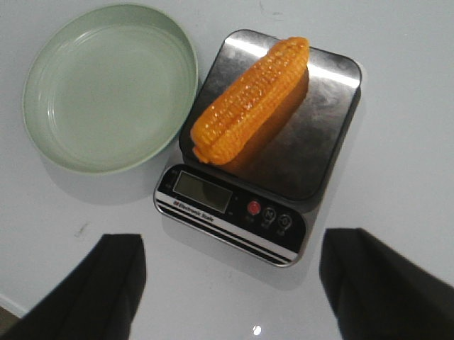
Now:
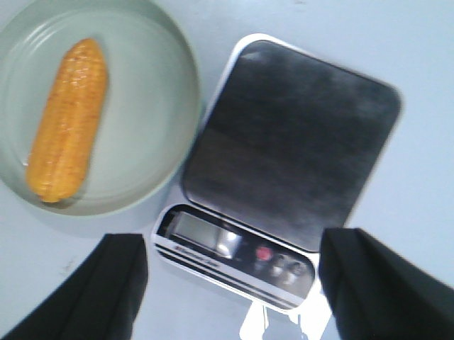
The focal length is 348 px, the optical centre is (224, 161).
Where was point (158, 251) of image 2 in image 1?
[160, 207]
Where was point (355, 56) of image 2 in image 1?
[329, 46]
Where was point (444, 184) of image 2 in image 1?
[422, 147]
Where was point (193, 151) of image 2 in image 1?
[190, 118]
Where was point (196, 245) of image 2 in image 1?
[193, 200]
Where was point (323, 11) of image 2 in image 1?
[300, 16]
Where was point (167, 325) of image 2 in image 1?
[167, 286]
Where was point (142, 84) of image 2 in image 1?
[153, 78]
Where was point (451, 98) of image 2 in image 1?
[418, 74]
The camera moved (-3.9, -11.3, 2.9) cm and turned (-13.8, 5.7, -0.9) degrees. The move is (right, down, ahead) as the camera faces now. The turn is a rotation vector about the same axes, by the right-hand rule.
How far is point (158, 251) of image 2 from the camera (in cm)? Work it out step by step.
Match in image 1: (160, 207)
Lens distortion: small
With the camera's turn undone = (160, 207) rotated by (13.8, -5.7, 0.9) degrees = (123, 121)
Parallax in y = 121 - 251 = -130 px
Pixels from centre = 121 - 161 = -40 px
Depth = (focal length × move down - pixels from centre × move ahead) / parallax = (348 × (-11.3) - (-40) × 2.9) / (-130) = (-3932.4 - (-116)) / (-130) = -3816.4 / (-130) = 29.4 cm
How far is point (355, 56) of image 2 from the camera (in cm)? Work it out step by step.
Match in image 1: (329, 46)
Lens distortion: small
With the camera's turn undone = (329, 46) rotated by (13.8, -5.7, 0.9) degrees = (305, -51)
Parallax in y = -51 - 56 = -107 px
Pixels from centre = -51 - 161 = -212 px
Depth = (focal length × move down - pixels from centre × move ahead) / parallax = (348 × (-11.3) - (-212) × 2.9) / (-107) = (-3932.4 - (-614.8)) / (-107) = -3317.6 / (-107) = 31.0 cm
